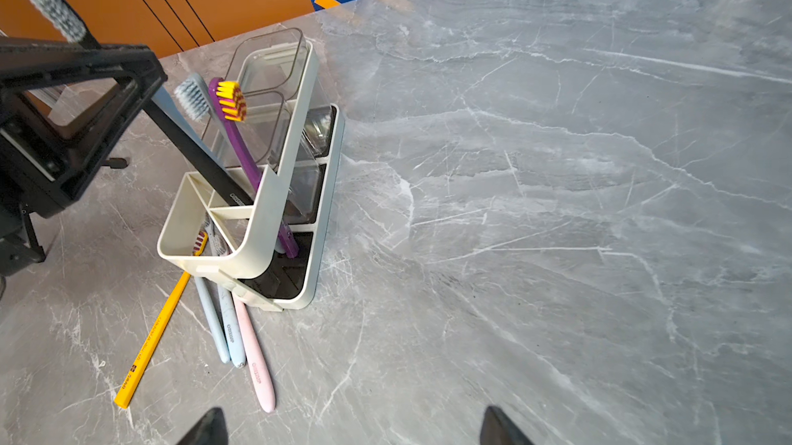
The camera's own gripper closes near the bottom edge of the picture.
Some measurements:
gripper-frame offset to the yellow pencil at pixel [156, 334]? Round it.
left by 21 centimeters, down by 16 centimeters, forward by 21 centimeters

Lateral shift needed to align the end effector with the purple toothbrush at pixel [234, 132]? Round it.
left by 8 centimeters

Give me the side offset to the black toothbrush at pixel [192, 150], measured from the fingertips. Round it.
left by 11 centimeters

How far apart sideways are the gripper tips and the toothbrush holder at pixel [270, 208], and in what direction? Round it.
left by 6 centimeters

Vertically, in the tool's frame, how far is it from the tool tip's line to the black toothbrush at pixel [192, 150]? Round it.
up by 3 centimeters

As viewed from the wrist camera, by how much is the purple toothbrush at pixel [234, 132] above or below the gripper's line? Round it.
up by 4 centimeters

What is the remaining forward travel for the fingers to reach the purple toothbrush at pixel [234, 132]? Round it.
roughly 15 centimeters

